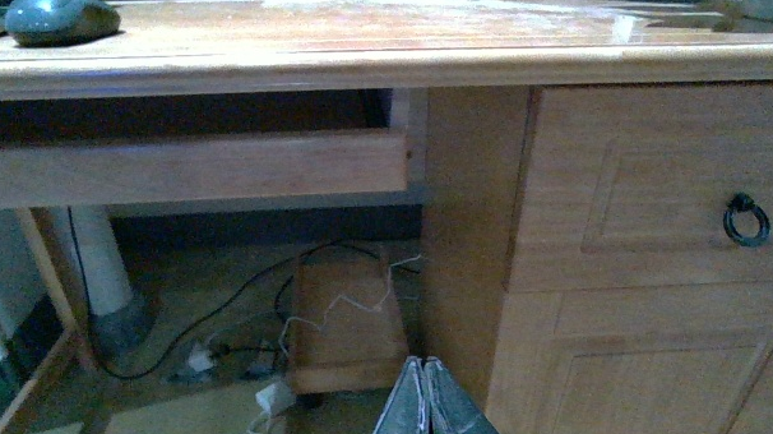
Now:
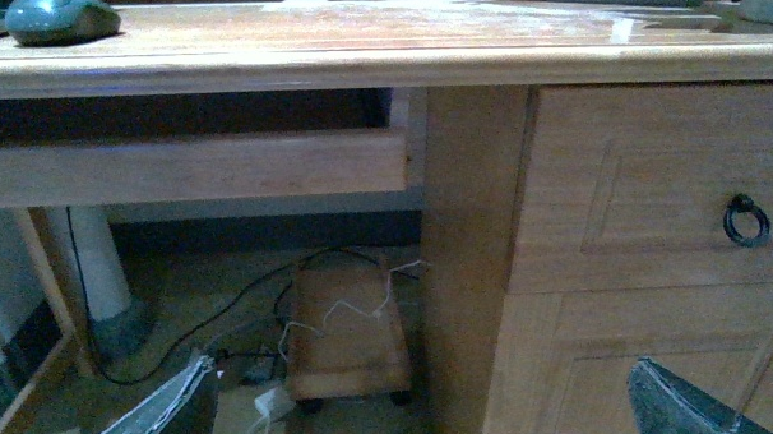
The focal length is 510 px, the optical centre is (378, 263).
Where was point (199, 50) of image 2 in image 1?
[199, 50]
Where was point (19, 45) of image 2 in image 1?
[19, 45]
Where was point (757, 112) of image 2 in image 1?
[758, 112]
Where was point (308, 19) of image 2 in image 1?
[308, 17]
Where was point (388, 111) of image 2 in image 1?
[389, 111]
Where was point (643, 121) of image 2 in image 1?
[644, 121]
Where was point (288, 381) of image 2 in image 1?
[289, 375]
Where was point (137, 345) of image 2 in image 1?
[138, 340]
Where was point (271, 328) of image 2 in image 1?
[271, 323]
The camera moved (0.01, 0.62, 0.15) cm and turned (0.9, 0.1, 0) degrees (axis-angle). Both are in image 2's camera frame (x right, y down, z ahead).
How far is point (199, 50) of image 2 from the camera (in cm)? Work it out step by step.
Match in image 1: (199, 50)
Lens distortion: small
Without the rotation = (199, 50) rotated by (-0.9, -0.1, 0) degrees = (199, 59)
Parallax in y = 59 - 50 = 9 px, too small to triangulate
Depth ≈ 37.2 cm
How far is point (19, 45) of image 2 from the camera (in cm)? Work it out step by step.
Match in image 1: (19, 45)
Lens distortion: small
Without the rotation = (19, 45) rotated by (-0.9, -0.1, 0) degrees = (20, 54)
Parallax in y = 54 - 45 = 9 px, too small to triangulate
Depth ≈ 39.9 cm
